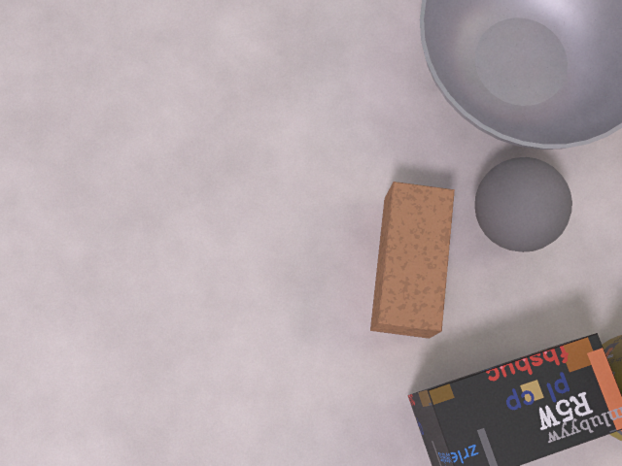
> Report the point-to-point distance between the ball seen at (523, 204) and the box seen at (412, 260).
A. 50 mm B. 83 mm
B.
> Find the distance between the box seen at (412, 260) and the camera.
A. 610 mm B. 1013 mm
A.
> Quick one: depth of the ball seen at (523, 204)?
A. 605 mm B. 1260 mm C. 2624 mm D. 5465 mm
A.
